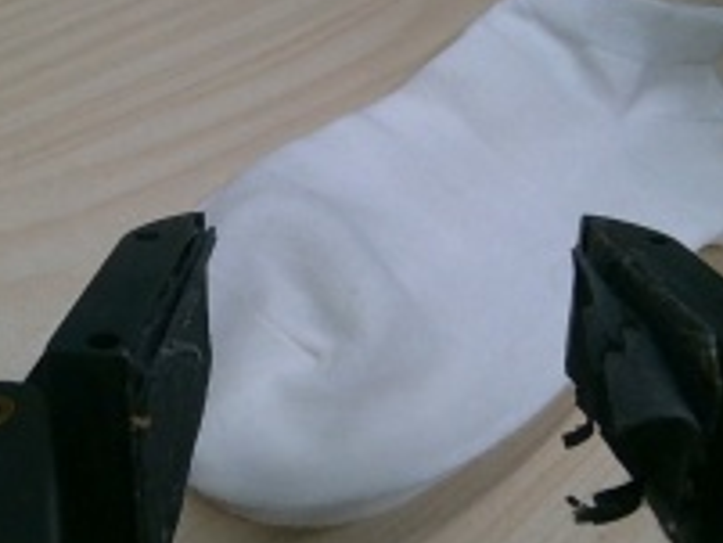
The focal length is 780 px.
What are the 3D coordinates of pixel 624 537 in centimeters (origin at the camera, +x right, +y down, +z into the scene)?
(5.1, 5.2, 15.6)

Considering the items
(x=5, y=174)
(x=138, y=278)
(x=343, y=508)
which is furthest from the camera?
(x=5, y=174)

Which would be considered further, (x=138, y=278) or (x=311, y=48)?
(x=311, y=48)

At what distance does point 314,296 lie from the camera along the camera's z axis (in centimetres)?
15.6

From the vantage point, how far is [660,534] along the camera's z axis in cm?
15.8

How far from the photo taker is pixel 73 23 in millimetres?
200

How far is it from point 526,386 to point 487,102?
7.8 cm

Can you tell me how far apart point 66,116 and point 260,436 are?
3.74 inches

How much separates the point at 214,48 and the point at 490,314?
0.104 meters

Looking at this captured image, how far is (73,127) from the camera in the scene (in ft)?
0.597

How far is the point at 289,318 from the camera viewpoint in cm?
15.2

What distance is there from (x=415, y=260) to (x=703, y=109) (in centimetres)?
10.4

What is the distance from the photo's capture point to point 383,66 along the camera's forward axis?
21.7 cm

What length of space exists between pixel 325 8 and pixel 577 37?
0.235ft

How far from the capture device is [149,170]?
18.0cm

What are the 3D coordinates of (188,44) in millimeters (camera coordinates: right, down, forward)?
(-46, -61, 205)

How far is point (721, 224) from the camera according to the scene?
19.8 cm

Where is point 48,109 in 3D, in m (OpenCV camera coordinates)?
(-0.076, -0.039, 0.183)

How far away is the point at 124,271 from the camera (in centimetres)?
8.1

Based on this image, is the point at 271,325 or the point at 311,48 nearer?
the point at 271,325

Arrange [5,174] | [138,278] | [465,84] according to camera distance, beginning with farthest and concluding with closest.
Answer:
[465,84] → [5,174] → [138,278]

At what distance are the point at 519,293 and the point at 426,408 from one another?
0.124 feet

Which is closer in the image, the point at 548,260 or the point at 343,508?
the point at 343,508
